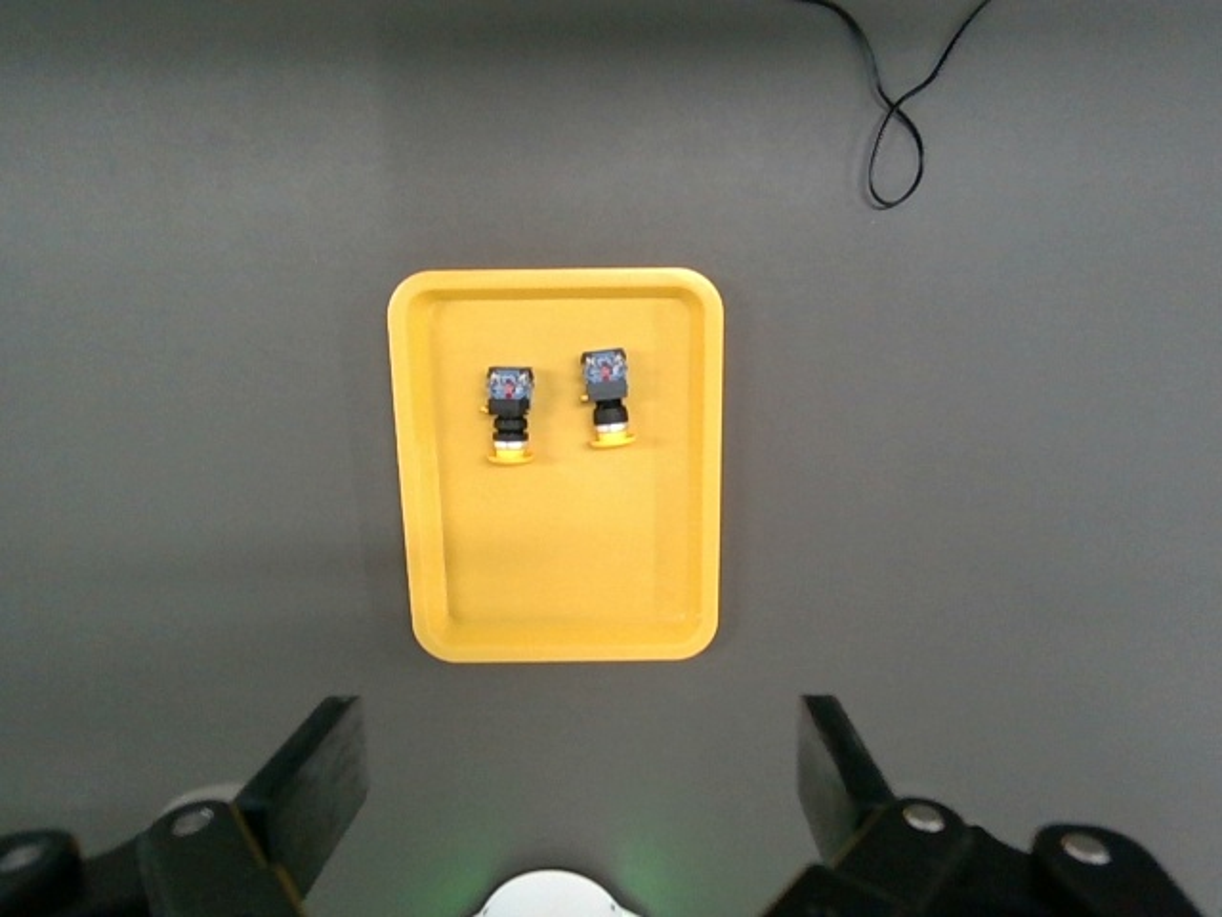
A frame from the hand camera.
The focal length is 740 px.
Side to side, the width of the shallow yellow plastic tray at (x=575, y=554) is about 26.5cm.
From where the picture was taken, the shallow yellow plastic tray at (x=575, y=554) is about 65.9cm away.
